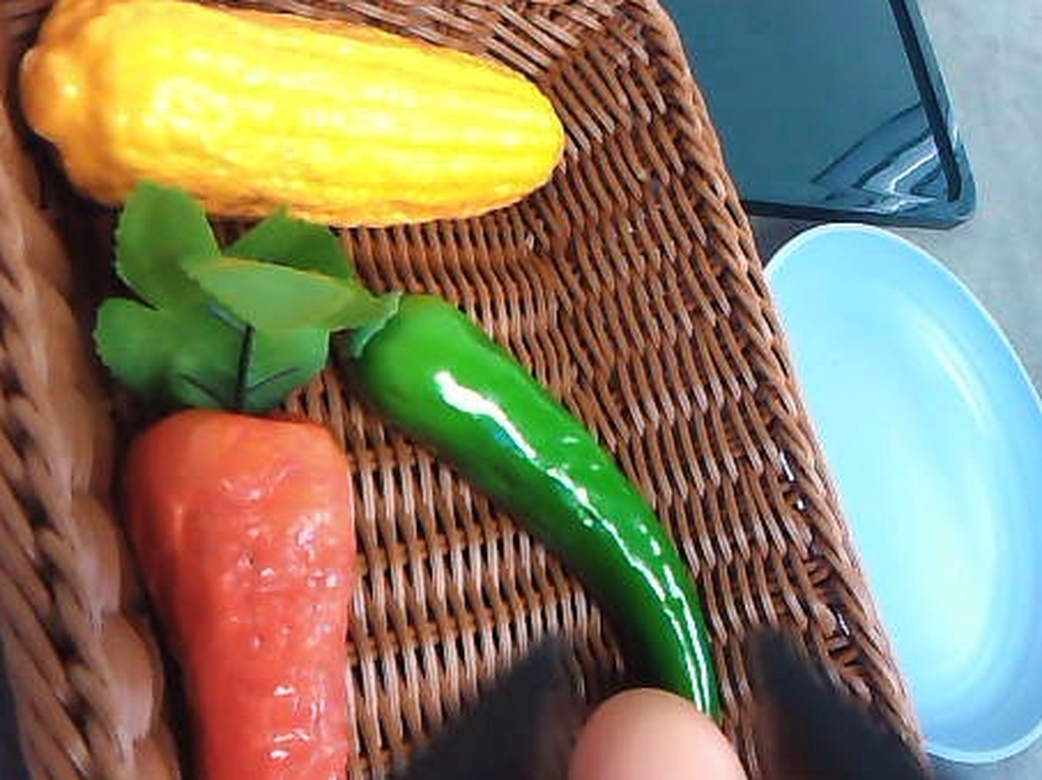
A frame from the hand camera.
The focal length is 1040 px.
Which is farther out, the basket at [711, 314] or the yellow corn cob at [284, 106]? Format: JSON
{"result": "basket"}
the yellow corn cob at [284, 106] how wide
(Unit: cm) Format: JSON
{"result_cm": 4.1}
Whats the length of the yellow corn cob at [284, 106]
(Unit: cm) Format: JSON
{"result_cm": 13.0}
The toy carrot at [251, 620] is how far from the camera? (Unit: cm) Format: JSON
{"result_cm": 19.6}
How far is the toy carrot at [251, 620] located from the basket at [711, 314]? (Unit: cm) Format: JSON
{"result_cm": 14.8}
